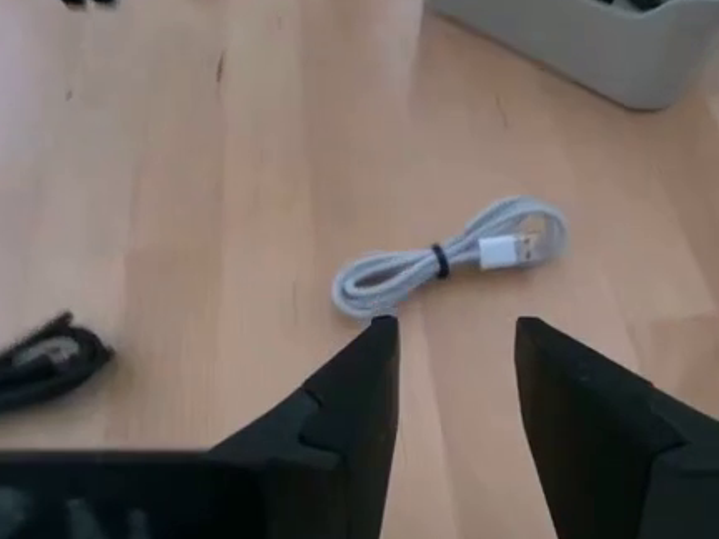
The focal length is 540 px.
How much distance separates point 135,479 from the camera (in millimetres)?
35

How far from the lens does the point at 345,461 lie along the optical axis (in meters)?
0.059

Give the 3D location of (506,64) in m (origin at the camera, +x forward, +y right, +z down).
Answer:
(0.315, 0.089, -0.123)

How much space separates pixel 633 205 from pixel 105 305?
25.8 centimetres

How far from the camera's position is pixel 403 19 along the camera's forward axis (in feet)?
1.108

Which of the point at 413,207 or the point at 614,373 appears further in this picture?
the point at 413,207

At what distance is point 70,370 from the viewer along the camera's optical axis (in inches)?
8.92

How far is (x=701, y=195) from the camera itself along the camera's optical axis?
10.48 inches

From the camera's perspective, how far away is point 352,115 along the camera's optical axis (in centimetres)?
29.9

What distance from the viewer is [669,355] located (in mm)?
228

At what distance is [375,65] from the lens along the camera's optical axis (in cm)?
31.7

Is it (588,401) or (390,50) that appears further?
(390,50)

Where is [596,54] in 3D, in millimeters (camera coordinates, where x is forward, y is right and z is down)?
(283, 130, -119)

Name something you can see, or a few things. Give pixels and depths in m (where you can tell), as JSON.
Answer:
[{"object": "white coiled USB-C cable", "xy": [445, 262]}, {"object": "grey tray", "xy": [609, 22], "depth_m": 0.263}]

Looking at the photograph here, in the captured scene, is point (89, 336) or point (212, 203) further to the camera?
point (212, 203)

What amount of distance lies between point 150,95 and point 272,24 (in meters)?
0.087

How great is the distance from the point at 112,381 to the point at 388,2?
27.5 centimetres

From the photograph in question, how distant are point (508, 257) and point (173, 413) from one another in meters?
0.156
